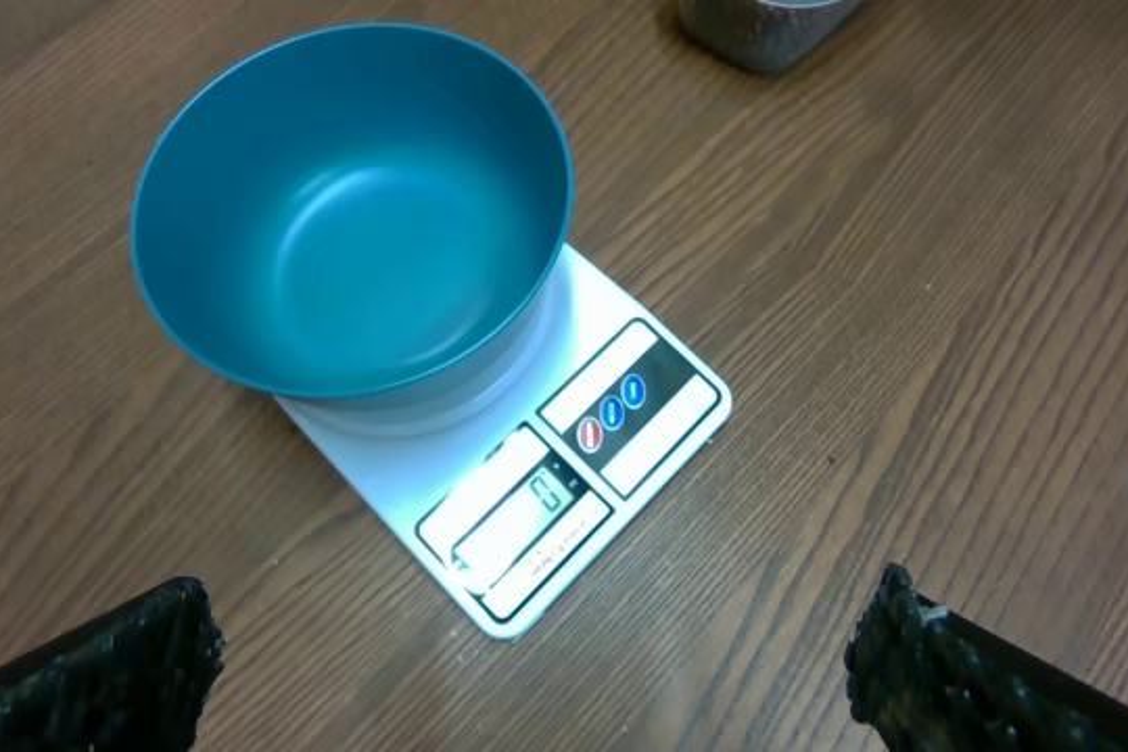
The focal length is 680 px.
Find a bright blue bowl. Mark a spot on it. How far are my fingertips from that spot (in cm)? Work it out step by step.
Where the fingertips would meet: at (541, 618), depth ≈ 9.5 cm
Bright blue bowl: at (351, 209), depth ≈ 32.4 cm
Forward = object depth - fingertip depth = 32.4 - 9.5 = 22.9 cm
Right of the fingertips ≈ -9.3 cm
Down from the fingertips ≈ -11.4 cm
Distance = √(forward² + right² + down²) = √(22.9² + (-9.3)² + (-11.4)²) = 27.2 cm
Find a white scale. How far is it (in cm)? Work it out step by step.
Pixel: (510, 468)
Edge pixels: (390, 527), (625, 292)
Size in the image = √((625 - 390)² + (527 - 292)²) = 332 px
Physical size ≈ 15.1 cm
Distance = focal length × physical size / size in the image = 680 × 15.1 / 332 = 30.9 cm
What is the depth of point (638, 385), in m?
0.310
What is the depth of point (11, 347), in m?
0.349
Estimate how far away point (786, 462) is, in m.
0.312
